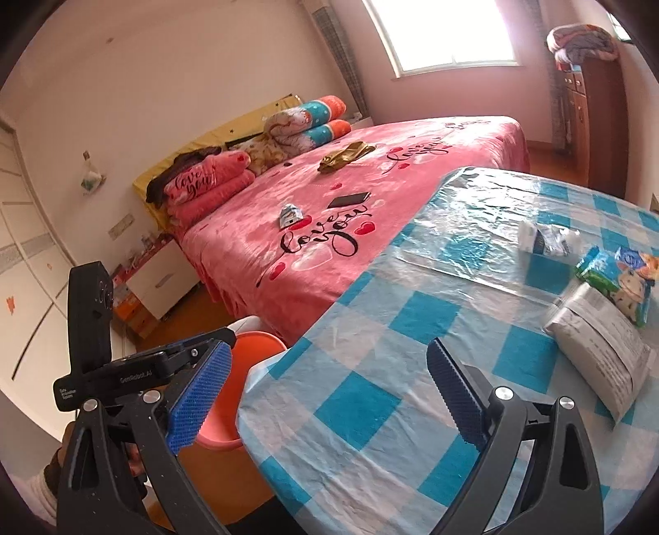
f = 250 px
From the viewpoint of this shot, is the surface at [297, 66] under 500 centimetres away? yes
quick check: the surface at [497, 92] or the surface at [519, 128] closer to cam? The surface at [519, 128], it seems.
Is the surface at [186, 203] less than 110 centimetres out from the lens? no
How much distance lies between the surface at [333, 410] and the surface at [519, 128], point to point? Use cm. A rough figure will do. About 179 centimetres, straight-line.
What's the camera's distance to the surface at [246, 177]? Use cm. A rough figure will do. It's roughly 168 centimetres from the lens.
